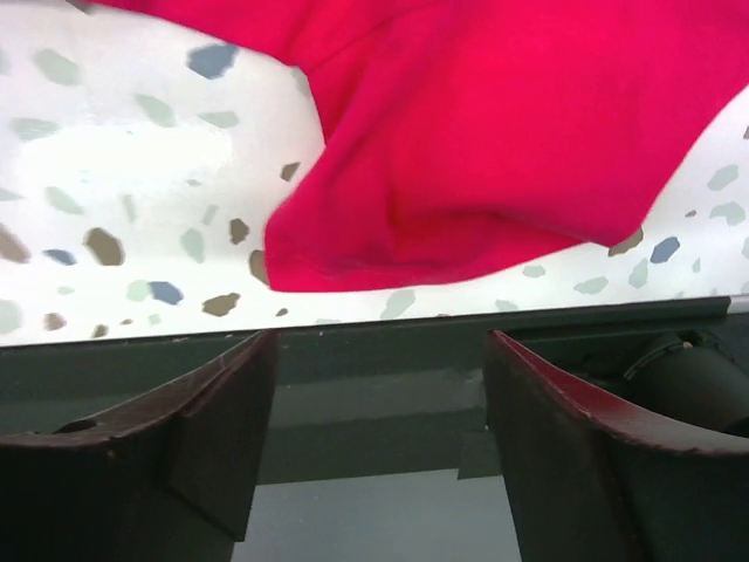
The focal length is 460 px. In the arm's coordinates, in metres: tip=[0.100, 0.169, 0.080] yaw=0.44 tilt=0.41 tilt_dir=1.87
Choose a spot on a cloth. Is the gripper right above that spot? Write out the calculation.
Cloth: pixel (503, 134)
Spot straight below the gripper: (372, 261)
Error right in the image ≈ 0.055 m
Error up in the image ≈ 0.054 m
Image right, in the arm's axes = (cos(yaw), sin(yaw)) = (cos(0.44), sin(0.44)) = (0.905, 0.426)
Image up, in the arm's axes = (-sin(yaw), cos(yaw)) = (-0.426, 0.905)
Move = error right * image right + error up * image up = 0.055 * (0.905, 0.426) + 0.054 * (-0.426, 0.905) = (0.027, 0.072) m
New position = tip + move = (0.100, 0.169) + (0.027, 0.072) = (0.127, 0.241) m
Length of the move = sqrt(0.027^2 + 0.072^2) = 0.077 m
Lined up (within 0.02 m)? 0.077 >= 0.02, so no
